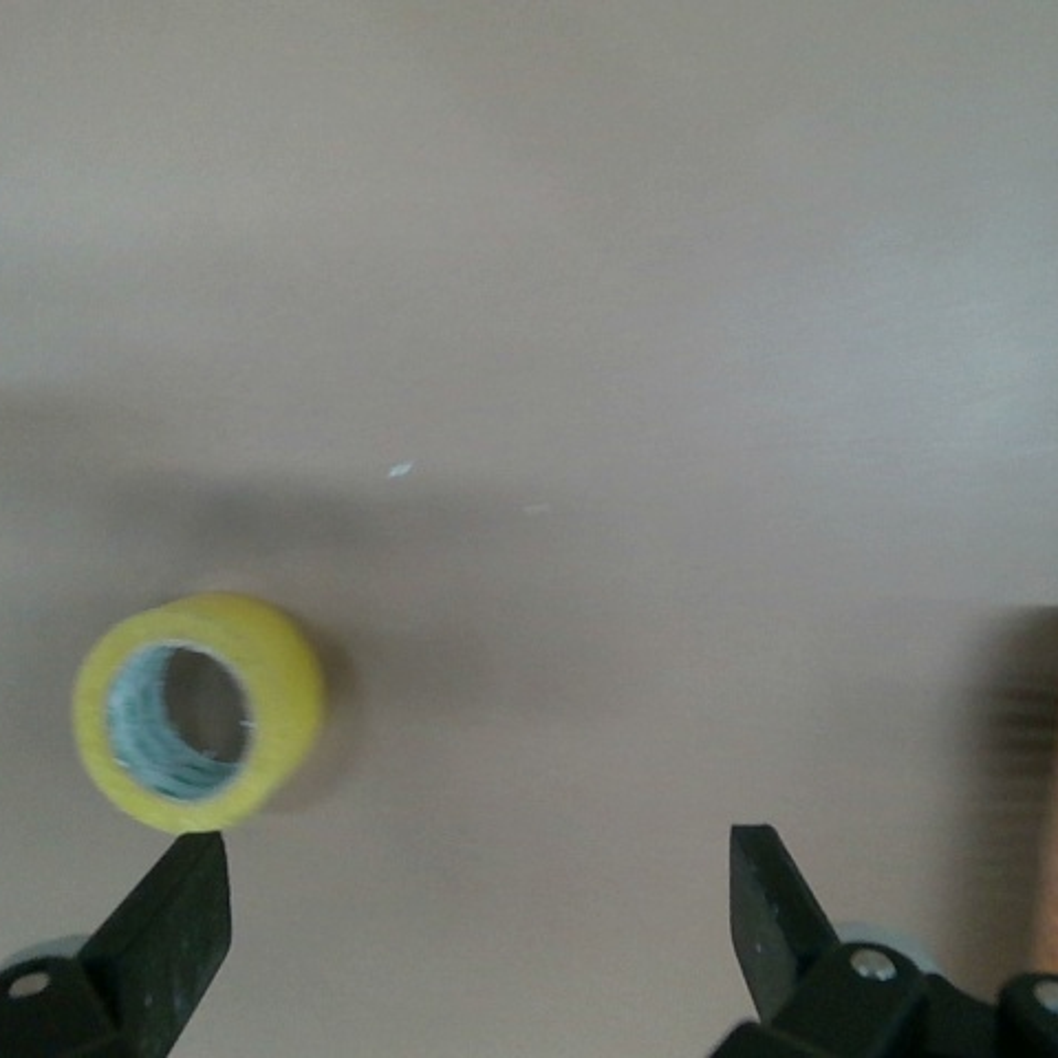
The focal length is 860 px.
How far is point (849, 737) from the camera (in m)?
0.405
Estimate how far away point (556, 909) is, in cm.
43.2
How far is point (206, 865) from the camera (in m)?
0.139
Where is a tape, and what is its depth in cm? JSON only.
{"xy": [175, 787], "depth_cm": 40.5}
